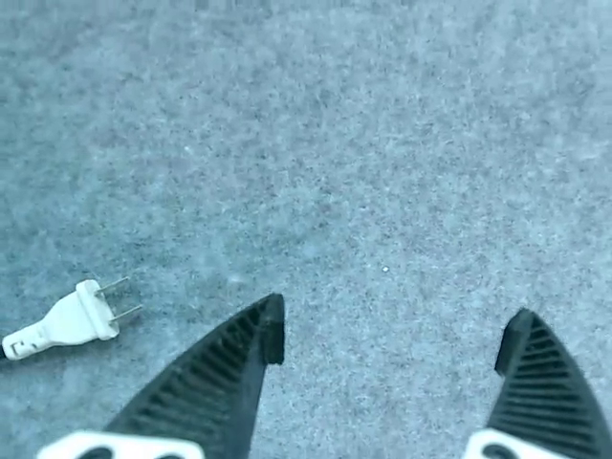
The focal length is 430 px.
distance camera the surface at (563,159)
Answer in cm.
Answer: 20.0
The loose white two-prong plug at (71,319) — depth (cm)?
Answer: 16.4
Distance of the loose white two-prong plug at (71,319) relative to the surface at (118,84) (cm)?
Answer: 9.6
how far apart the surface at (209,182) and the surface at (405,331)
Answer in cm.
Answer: 10.6
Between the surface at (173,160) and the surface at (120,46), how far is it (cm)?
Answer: 5.2
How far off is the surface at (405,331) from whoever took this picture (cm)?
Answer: 18.8
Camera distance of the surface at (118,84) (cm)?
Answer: 17.8
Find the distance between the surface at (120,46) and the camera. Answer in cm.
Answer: 17.9
